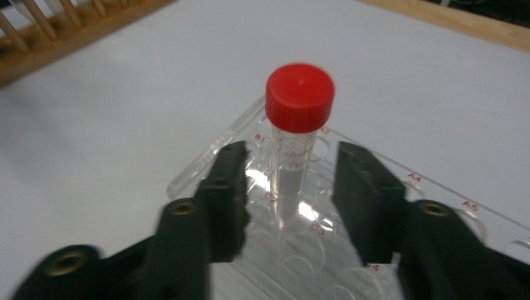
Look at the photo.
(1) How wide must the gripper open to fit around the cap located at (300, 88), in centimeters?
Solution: 1.9
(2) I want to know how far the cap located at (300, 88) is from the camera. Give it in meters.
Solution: 0.079
